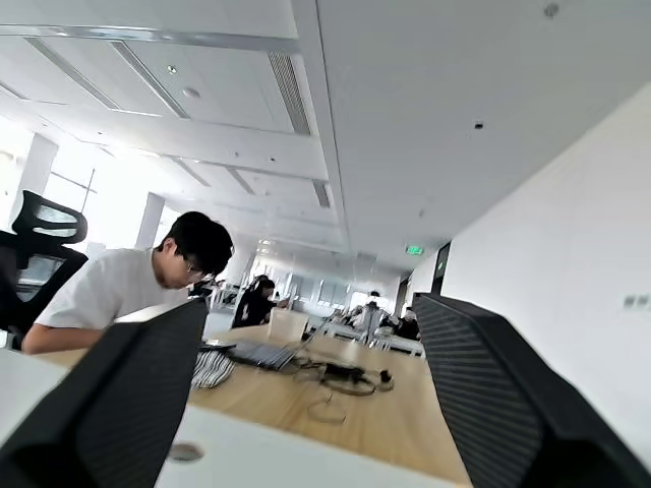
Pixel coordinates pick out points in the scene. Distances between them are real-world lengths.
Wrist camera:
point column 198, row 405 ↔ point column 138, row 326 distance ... 546 millimetres
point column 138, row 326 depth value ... 68 millimetres
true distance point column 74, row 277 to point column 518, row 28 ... 1767 millimetres
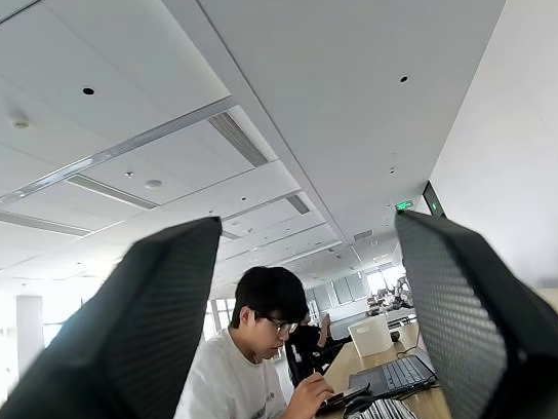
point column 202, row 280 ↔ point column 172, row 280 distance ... 17 millimetres
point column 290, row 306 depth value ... 1029 millimetres
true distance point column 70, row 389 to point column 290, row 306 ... 1026 millimetres
